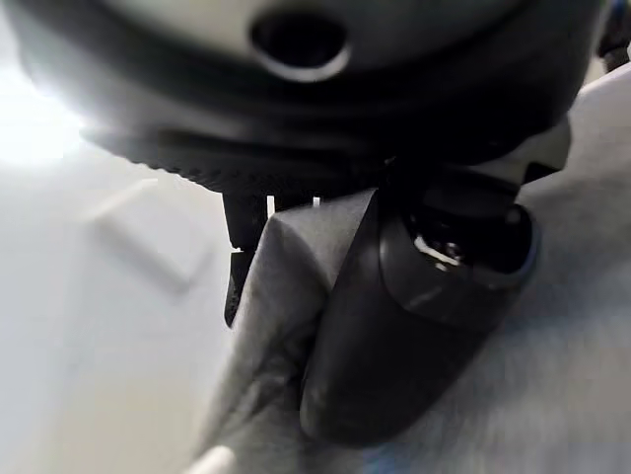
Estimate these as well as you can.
Operator: Distance from camera to the spot at pixel (546, 416): does it exceed 2 inches?
A) No B) Yes
Robot: B
Operator: what is distance of the spot at pixel (452, 388) to the camera
(Unit: inches) No need to be exact.
Robot: 4 inches
Operator: In this image, which is closer: the spot at pixel (398, 314) or the spot at pixel (239, 383)?
A) the spot at pixel (239, 383) B) the spot at pixel (398, 314)
Robot: B
Operator: distance the spot at pixel (546, 416) and the spot at pixel (239, 383)
A) 2 inches B) 1 inch C) 4 inches
Robot: C
Operator: what depth is the spot at pixel (411, 440) at
A) 4 inches B) 17 inches C) 8 inches
Robot: A
Operator: Estimate the true distance between the spot at pixel (226, 145) and the spot at pixel (452, 388).
A) 4 inches B) 3 inches
Robot: A
Operator: Is the spot at pixel (241, 150) less than 6 inches away from where the picture was taken?
A) Yes B) No
Robot: A
